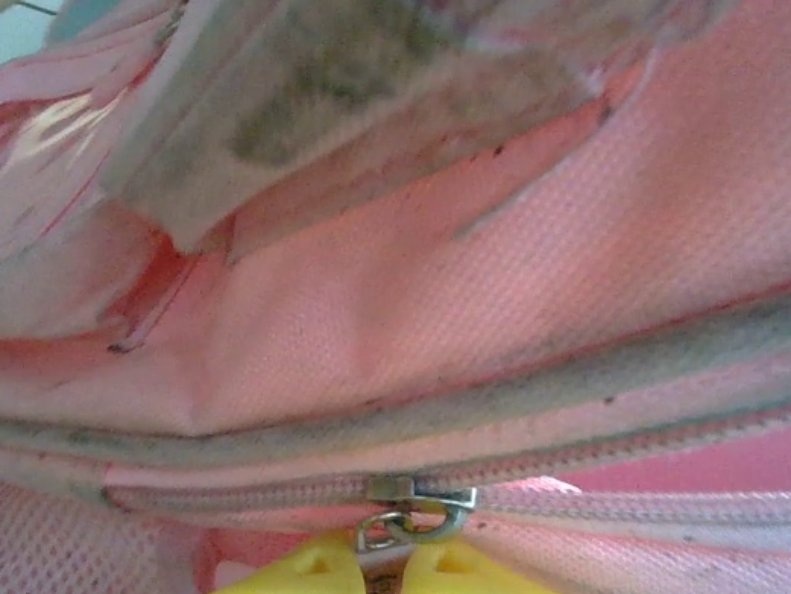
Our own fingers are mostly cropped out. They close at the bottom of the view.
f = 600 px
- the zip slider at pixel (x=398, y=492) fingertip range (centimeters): 1.6
